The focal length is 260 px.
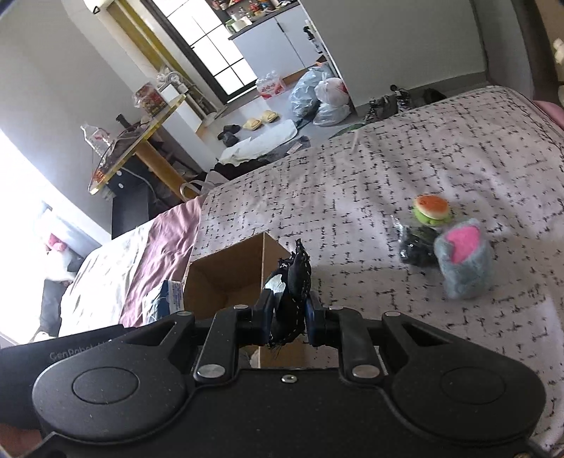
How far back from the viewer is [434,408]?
1.54 inches

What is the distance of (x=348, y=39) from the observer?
42.08 inches

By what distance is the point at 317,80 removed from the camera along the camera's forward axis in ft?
4.631

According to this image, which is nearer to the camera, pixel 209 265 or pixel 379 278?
pixel 379 278

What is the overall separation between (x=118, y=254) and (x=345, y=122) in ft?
4.469

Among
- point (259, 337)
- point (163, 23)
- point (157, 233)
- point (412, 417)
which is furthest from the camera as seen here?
point (163, 23)

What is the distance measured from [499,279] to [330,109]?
142.2cm

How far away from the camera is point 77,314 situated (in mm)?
826

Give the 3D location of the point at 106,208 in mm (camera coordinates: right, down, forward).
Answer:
(-1205, -157, 1422)

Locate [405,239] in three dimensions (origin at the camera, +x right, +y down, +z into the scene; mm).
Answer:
(145, 9, 307)

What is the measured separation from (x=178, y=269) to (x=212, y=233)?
4.85 inches

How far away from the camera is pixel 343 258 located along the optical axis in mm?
384

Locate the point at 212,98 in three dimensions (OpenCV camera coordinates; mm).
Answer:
(-972, -1694, 2916)

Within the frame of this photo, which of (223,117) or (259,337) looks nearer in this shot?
(259,337)

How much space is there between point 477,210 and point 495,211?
0.029m

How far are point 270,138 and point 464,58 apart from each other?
1401 mm

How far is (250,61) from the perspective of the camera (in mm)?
2200

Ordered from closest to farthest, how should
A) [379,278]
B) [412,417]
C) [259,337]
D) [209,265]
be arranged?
1. [412,417]
2. [259,337]
3. [379,278]
4. [209,265]

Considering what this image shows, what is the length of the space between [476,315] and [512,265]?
8.2 centimetres

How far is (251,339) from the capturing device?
0.302ft

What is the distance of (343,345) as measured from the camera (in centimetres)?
7.0

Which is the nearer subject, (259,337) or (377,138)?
(259,337)

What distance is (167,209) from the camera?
1411 mm
